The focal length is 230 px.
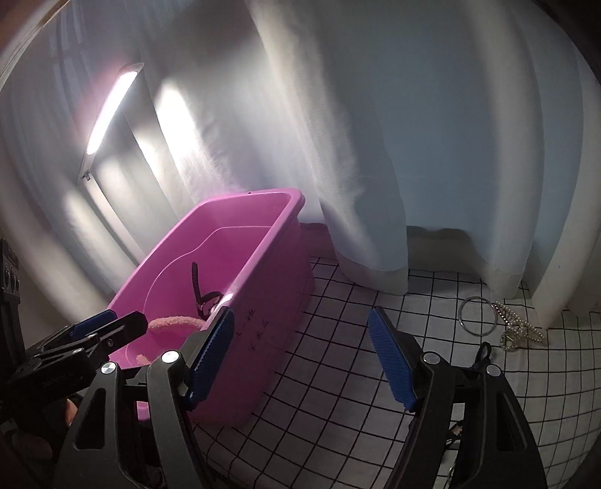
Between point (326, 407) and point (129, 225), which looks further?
point (129, 225)

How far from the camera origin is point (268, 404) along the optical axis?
0.956 ft

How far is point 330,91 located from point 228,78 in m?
0.212

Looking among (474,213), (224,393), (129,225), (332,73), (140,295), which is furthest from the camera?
(129,225)

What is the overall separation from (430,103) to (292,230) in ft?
0.832

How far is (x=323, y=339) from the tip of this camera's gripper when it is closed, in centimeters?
24.1

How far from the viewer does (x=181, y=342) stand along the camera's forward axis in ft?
1.268

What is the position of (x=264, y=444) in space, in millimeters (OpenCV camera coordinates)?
(-52, 264, 245)

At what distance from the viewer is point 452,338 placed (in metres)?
0.272

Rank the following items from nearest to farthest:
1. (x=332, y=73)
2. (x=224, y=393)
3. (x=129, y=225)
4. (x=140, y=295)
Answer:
(x=332, y=73), (x=224, y=393), (x=140, y=295), (x=129, y=225)

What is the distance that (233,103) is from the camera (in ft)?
0.977

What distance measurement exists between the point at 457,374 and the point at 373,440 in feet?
0.802

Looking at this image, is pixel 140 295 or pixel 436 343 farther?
pixel 140 295

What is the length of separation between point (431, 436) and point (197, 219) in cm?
46.3

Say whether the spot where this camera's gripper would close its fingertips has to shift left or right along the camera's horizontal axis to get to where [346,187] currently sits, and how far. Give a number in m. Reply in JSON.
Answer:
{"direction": "right", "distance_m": 0.050}

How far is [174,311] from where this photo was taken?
1.241ft

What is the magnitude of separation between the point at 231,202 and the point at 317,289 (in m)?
0.225

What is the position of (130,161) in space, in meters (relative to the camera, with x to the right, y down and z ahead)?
(-0.417, -0.234, 0.411)

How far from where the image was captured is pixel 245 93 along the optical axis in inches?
11.26

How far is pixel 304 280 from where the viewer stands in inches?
14.78

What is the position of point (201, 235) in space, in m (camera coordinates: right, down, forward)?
(-0.199, -0.044, 0.431)

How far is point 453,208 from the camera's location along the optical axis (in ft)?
0.932

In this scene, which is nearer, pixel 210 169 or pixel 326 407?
pixel 326 407

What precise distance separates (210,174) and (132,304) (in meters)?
0.265

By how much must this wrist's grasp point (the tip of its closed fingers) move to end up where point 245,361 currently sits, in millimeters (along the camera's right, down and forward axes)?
(-67, 88, 122)

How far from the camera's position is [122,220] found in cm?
42.3

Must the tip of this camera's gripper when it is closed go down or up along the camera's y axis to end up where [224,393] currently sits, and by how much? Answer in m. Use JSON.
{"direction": "down", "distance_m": 0.121}
